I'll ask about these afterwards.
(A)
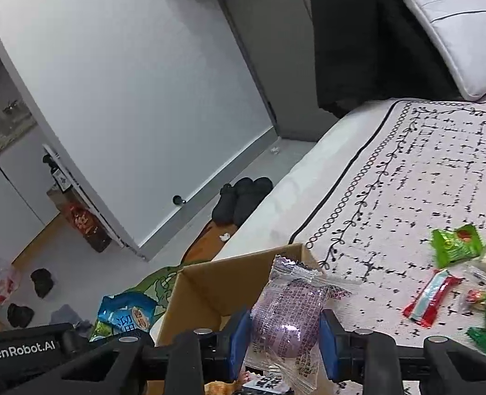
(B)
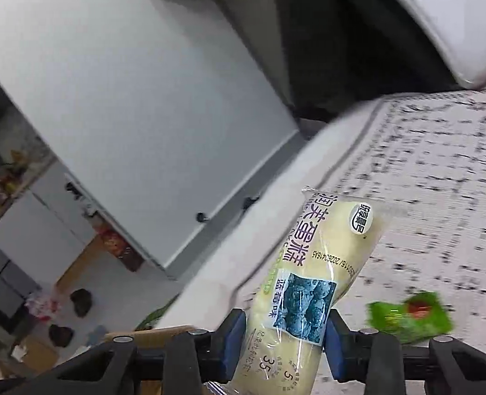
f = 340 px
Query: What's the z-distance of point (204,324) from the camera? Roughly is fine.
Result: About 400 mm.
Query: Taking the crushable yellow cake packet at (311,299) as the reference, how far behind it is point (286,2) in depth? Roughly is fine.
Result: Estimated 394 mm.
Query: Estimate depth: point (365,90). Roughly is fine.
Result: It's roughly 526 mm from the lens.
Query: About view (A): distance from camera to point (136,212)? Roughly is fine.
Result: It's 1405 mm away.
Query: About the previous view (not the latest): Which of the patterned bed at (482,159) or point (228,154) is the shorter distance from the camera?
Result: It's the patterned bed at (482,159).
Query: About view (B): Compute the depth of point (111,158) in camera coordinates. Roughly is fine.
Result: It's roughly 1281 mm from the lens.
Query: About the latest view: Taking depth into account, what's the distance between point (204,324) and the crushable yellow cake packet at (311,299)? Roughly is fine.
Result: The distance is about 307 mm.
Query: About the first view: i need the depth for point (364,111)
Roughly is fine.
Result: Looks like 650 mm.
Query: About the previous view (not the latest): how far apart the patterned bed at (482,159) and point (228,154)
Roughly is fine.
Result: Best guess: 1318 mm.
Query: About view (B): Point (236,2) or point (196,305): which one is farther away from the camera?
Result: Probably point (236,2).
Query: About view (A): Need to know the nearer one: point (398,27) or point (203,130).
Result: Point (398,27) is the nearer one.
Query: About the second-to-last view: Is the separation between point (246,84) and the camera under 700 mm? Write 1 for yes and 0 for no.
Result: 0
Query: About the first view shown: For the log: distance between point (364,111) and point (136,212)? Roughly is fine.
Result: Best guess: 1049 mm.
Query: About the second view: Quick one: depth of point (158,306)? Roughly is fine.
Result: It's about 1380 mm away.
